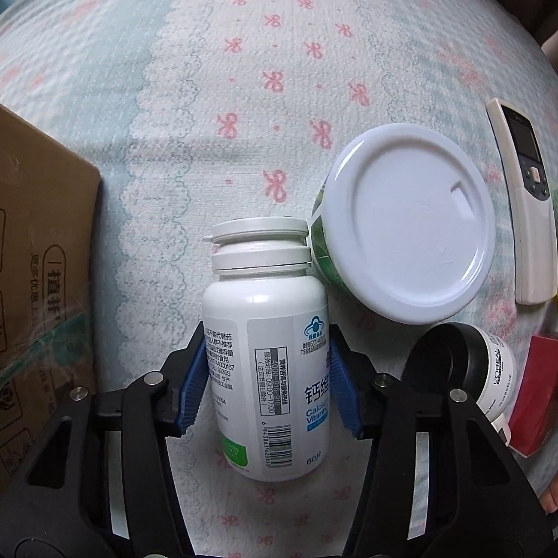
foreground pick, the white calcium pill bottle vs the pink-bow cloth: white calcium pill bottle
the large white-lidded green jar at [407, 223]–the pink-bow cloth at [227, 86] distance (millimetres): 115
range to the large white-lidded green jar (millimetres): 74
width of the white calcium pill bottle in scene (millimetres): 45
